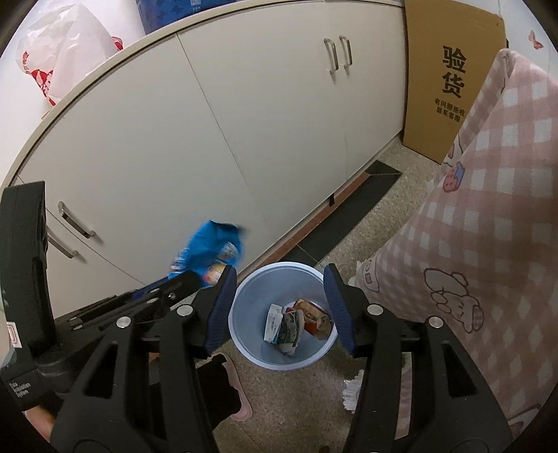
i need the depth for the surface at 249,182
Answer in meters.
0.525 meters

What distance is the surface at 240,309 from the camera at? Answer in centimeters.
47.6 centimeters

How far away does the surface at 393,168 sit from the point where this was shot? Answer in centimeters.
91.3 centimeters

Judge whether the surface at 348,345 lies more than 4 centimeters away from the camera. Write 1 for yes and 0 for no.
1

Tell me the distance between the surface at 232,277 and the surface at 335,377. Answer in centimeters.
62.4 centimeters

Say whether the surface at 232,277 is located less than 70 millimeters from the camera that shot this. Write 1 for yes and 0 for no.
0

